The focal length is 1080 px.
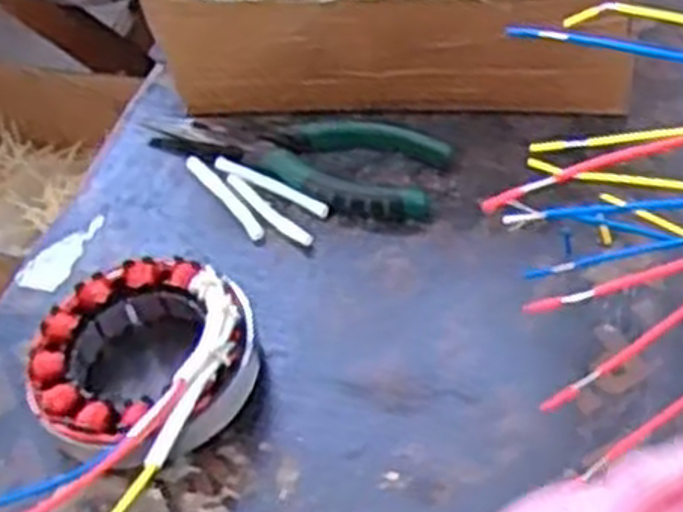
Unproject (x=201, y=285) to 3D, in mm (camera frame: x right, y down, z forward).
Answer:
(-54, 11, 456)

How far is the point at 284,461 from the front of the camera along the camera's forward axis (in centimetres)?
44.3

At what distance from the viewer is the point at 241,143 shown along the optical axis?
53.7cm

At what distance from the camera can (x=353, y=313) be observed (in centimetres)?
48.2

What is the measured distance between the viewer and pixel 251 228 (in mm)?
516

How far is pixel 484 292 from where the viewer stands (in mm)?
467

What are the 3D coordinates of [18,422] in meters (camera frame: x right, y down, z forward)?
(-0.126, 0.065, 0.472)

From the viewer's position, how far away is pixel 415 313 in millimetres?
473

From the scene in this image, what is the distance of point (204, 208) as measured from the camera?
537 millimetres

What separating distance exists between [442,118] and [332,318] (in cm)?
12.9

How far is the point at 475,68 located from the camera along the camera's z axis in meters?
0.525

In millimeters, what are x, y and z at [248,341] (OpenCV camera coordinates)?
(-34, 33, 448)

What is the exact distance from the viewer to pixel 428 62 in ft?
1.738
